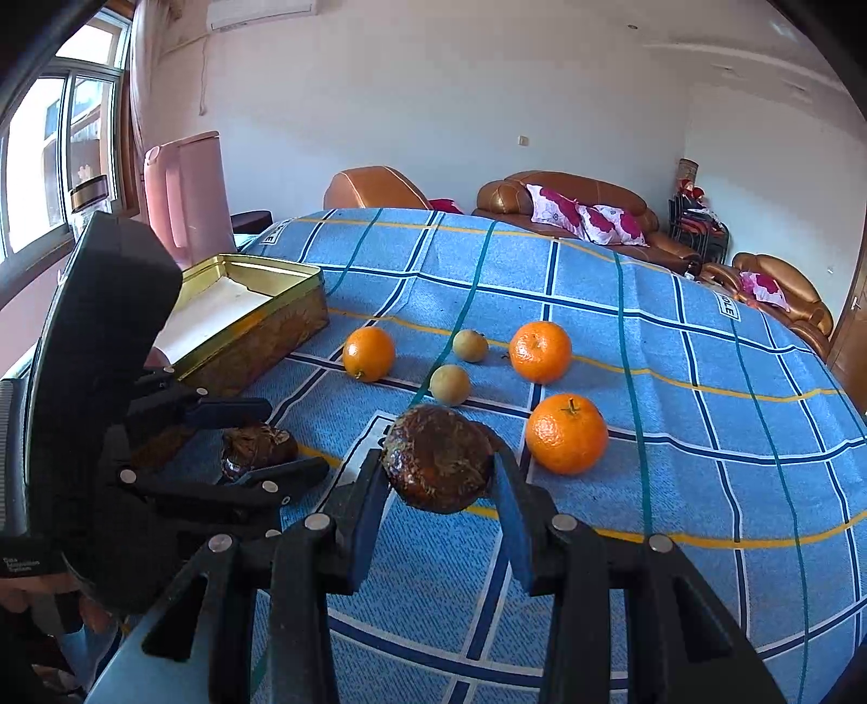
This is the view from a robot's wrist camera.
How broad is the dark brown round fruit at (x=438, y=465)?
roughly 38 millimeters
